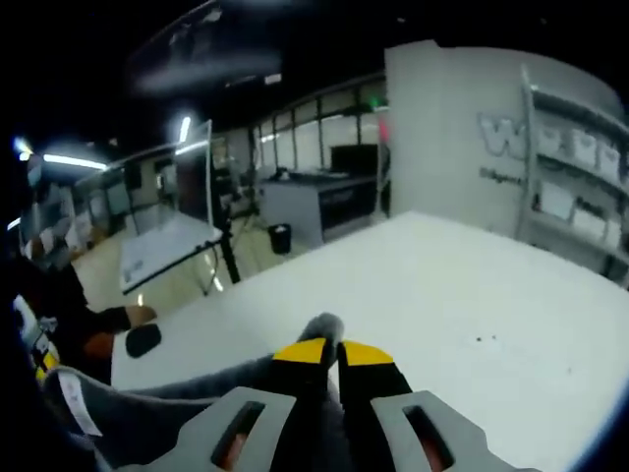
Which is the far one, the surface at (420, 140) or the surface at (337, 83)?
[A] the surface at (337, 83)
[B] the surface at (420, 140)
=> A
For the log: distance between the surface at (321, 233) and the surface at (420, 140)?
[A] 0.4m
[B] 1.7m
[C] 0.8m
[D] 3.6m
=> B
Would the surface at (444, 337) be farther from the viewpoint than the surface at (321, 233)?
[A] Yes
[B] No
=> B
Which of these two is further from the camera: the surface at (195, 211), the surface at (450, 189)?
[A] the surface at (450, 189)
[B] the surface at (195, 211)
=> A
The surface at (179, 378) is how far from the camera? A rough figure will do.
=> 0.2m.
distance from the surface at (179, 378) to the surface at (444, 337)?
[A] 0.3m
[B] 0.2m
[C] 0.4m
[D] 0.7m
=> C
